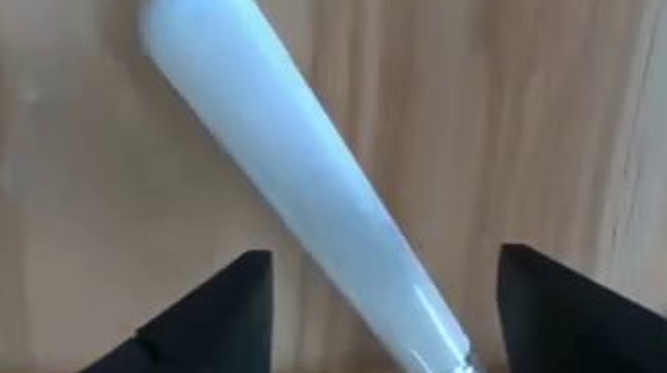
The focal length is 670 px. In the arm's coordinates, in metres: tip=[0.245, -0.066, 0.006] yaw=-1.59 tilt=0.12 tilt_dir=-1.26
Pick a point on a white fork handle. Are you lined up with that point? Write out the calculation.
White fork handle: at (294, 183)
Where the gripper would land: (376, 245)
Offset right in the image: about -0.014 m
Offset up in the image: about 0.013 m
Image right, in the arm's axes = (cos(yaw), sin(yaw)) = (cos(-1.59), sin(-1.59)) = (-0.019, -1.000)
Image up, in the arm's axes = (-sin(yaw), cos(yaw)) = (1.000, -0.019)
Move = offset right * image right + offset up * image up = -0.014 * (-0.019, -1.000) + 0.013 * (1.000, -0.019) = (0.013, 0.014) m
Target = tip + move = (0.245, -0.066) + (0.013, 0.014) = (0.258, -0.052) m
Distance to move = sqrt(0.013^2 + 0.014^2) = 0.019 m
Lined up (within 0.02 m)? 0.019 < 0.02, so yes
